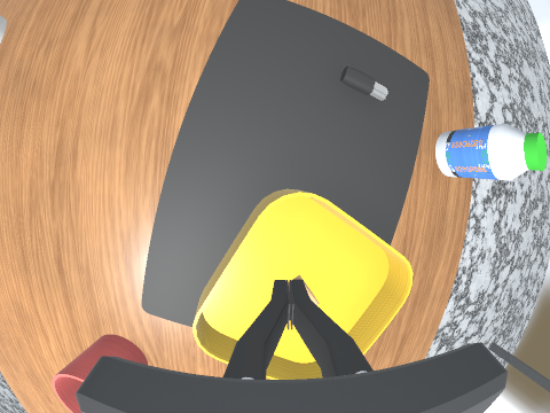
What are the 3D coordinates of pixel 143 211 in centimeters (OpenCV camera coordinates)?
(-10.5, 0.4, 17.3)

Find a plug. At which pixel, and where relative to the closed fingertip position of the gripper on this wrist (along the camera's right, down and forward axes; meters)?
(363, 83), offset (0.066, -0.155, 0.031)

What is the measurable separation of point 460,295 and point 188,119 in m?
2.152

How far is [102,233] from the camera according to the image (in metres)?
0.169

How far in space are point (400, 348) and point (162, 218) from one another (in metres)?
0.303

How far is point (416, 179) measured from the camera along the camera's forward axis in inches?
8.13

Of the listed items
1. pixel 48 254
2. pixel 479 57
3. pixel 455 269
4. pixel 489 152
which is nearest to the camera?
pixel 489 152

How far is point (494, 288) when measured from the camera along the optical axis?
1.548 m

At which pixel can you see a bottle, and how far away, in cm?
[489, 153], 13.9 cm

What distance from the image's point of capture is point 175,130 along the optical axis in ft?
0.556

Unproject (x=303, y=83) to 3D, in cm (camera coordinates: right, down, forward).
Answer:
(2.3, -10.1, 17.9)

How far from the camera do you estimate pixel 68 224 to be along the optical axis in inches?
6.38

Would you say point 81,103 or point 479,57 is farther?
point 479,57

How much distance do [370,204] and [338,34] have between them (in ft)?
0.525

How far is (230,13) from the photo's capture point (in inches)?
6.34

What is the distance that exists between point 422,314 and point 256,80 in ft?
1.008

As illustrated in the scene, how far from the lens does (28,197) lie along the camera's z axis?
150mm

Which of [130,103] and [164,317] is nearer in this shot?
[130,103]

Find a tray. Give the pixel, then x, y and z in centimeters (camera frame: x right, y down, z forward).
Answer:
[317, 258], at (3.6, 4.4, 19.6)

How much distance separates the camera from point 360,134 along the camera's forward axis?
0.191 m
